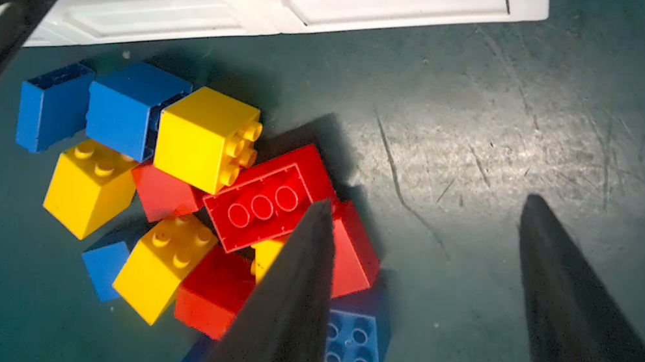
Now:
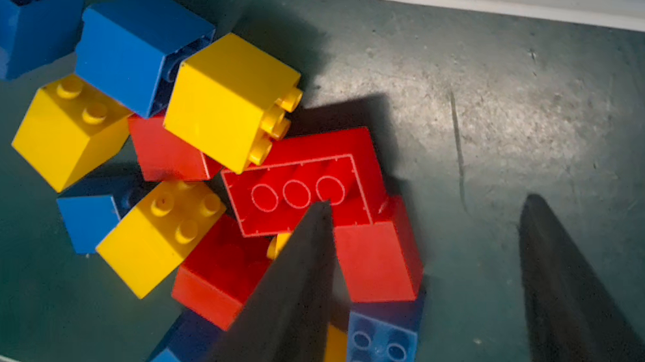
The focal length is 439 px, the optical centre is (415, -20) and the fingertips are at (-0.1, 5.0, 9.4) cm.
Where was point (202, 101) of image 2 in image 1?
[178, 138]
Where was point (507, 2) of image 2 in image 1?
[377, 19]
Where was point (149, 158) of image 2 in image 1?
[151, 203]
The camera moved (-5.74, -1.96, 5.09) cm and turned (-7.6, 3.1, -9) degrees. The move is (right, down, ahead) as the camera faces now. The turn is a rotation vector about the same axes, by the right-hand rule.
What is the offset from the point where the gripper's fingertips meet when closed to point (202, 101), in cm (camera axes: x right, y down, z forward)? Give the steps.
Match in image 1: (178, 138)
Lens distortion: small
With the camera's turn undone = (178, 138) rotated by (7.6, -3.1, 9) degrees = (137, 39)
Parallax in x = 137 - 202 = -65 px
Pixels from centre = 137 - 415 = -278 px
Depth = (focal length * move right - pixels from centre * move ahead) / parallax = (439 * (-5.74) - (-278) * 5.09) / (-65) = (-2519.86 - (-1415.02)) / (-65) = -1104.84 / (-65) = 17.0 cm
Right of the camera: about -8.2 cm
Down from the camera: about 4.4 cm
Offset = (right, down, depth) - fingertips = (-8.2, 4.4, 17.0) - (-0.1, 5.0, 9.4) = (-8.1, -0.6, 7.6) cm
Between the fingers? no
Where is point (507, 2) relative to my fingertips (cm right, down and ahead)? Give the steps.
Match in image 1: (377, 19)
Lens distortion: small
With the camera's turn undone = (377, 19) rotated by (7.6, -3.1, 9) degrees = (352, -47)
Parallax in x = 352 - 507 = -155 px
Pixels from centre = 352 - 415 = -63 px
Depth = (focal length * move right - pixels from centre * move ahead) / parallax = (439 * (-5.74) - (-63) * 5.09) / (-155) = (-2519.86 - (-320.67)) / (-155) = -2199.19 / (-155) = 14.2 cm
Right of the camera = (x - centre x) * depth / focal length = (507 - 415) * 14.2 / 439 = 3.0 cm
Down from the camera = (y - centre y) * depth / focal length = (2 - (-20)) * 14.2 / 439 = 0.7 cm
Offset = (right, down, depth) - fingertips = (3.0, 0.7, 14.2) - (-0.1, 5.0, 9.4) = (3.1, -4.3, 4.8) cm
Between the fingers? no
